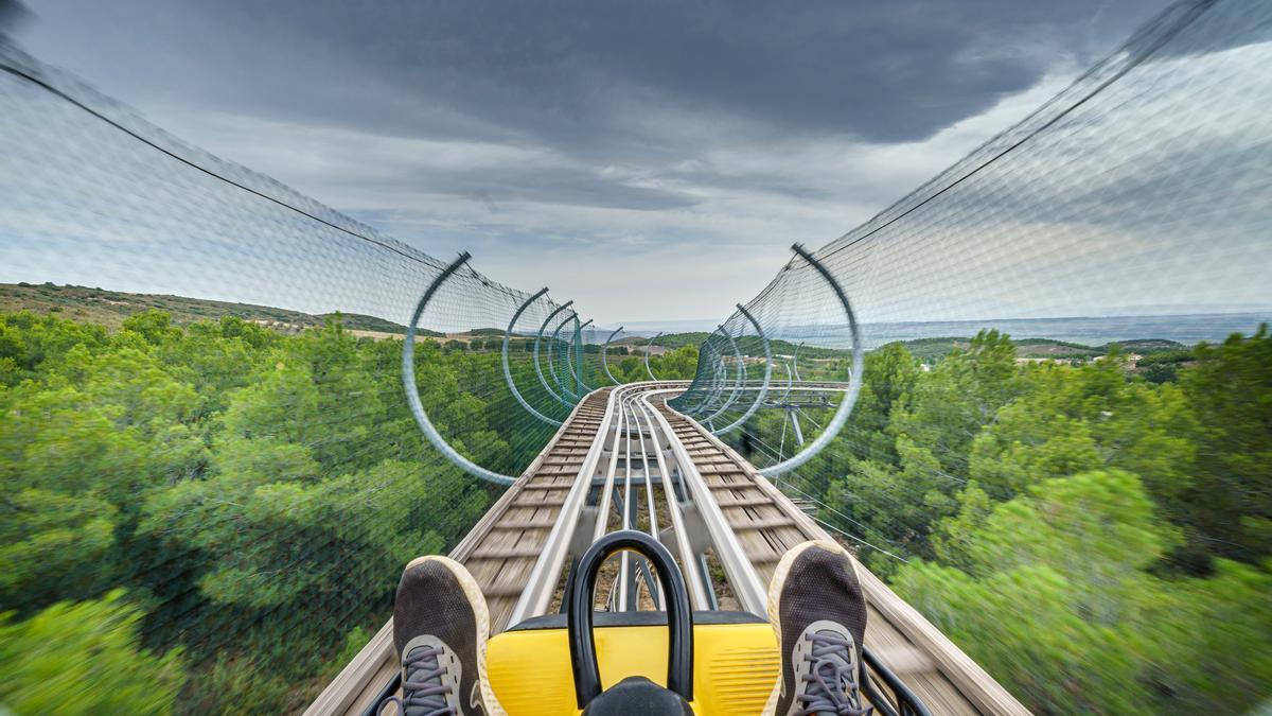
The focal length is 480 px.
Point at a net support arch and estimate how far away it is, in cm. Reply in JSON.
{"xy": [414, 388], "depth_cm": 277.0}
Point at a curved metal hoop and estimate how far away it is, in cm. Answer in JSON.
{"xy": [851, 379], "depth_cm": 283.7}
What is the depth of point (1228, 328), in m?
1.06
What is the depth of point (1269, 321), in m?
1.03
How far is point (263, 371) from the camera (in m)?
2.31
